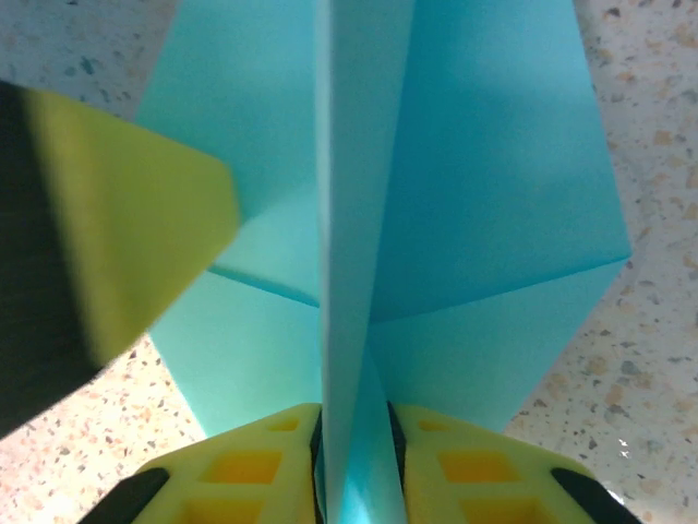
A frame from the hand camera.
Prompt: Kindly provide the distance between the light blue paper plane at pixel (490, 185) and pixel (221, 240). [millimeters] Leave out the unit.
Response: 53

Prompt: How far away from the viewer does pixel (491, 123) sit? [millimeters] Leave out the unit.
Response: 80

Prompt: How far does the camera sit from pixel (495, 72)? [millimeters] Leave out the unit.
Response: 78

